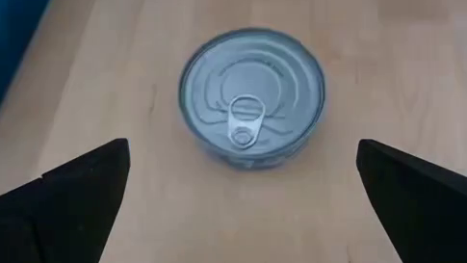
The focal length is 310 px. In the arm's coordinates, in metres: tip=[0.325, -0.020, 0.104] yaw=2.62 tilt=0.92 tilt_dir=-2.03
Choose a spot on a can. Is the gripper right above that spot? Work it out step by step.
Can: at (251, 99)
Spot straight below the gripper: (241, 209)
Offset right in the picture ≈ 0.008 m
Offset up in the picture ≈ 0.050 m
Picture right, in the arm's axes = (cos(yaw), sin(yaw)) = (cos(2.62), sin(2.62)) = (-0.867, 0.498)
Picture up, in the arm's axes = (-sin(yaw), cos(yaw)) = (-0.498, -0.867)
Move = offset right × picture right + offset up × picture up = 0.008 × (-0.867, 0.498) + 0.050 × (-0.498, -0.867) = (-0.032, -0.039) m
New position = tip + move = (0.325, -0.020) + (-0.032, -0.039) = (0.293, -0.059) m
Distance to move = √((-0.032)² + (-0.039)²) = 0.050 m
Lined up (within 0.02 m)? 0.050 ≥ 0.02, so no
